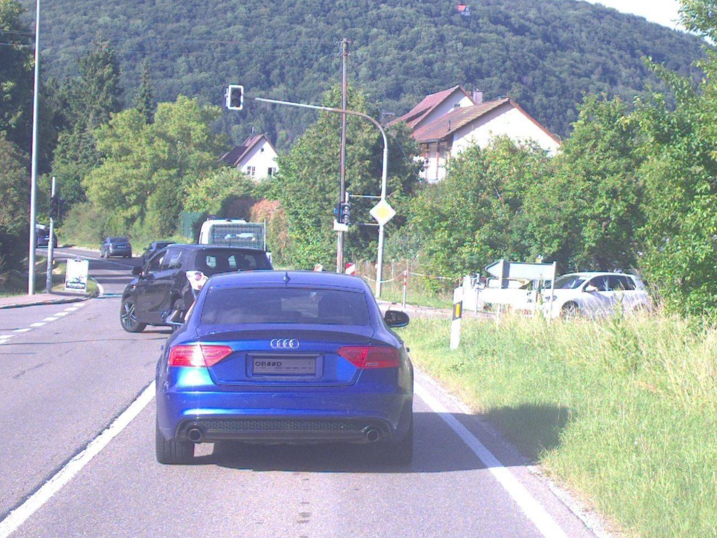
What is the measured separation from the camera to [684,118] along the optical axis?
23.8 m

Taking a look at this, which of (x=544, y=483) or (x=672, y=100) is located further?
(x=672, y=100)

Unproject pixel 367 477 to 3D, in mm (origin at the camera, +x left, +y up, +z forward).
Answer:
(-65, -1411, 12822)

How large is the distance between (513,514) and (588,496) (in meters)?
0.92

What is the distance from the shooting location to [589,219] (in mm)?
53944

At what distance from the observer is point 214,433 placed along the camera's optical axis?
12.5 meters

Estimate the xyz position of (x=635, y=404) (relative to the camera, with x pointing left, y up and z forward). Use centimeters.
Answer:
(-237, -115, 1608)

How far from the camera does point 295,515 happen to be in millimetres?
10888

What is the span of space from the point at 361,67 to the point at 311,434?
66.4 metres

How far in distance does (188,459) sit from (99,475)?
0.62 metres

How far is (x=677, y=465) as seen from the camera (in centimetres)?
1171

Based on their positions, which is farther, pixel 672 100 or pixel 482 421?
pixel 672 100

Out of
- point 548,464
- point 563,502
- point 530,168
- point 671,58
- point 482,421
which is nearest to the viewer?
point 563,502

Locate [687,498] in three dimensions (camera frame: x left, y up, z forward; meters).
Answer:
(-1.86, -1.29, 10.61)

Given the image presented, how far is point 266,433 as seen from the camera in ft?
40.2

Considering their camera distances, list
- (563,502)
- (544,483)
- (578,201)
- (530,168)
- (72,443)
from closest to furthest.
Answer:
(563,502) < (544,483) < (72,443) < (578,201) < (530,168)

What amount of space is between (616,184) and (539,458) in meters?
40.1

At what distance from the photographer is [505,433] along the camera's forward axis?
641 inches

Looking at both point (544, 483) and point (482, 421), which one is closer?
point (544, 483)

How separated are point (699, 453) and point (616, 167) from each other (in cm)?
4249

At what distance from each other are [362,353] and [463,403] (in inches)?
282

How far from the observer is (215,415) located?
40.4ft

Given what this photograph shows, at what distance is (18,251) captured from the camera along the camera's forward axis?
74276 mm
